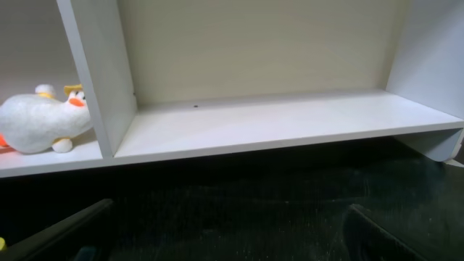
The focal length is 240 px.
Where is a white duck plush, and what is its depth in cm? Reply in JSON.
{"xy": [42, 122], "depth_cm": 28.4}
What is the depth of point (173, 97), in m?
0.467
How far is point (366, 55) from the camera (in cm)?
49.7
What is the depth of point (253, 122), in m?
0.378
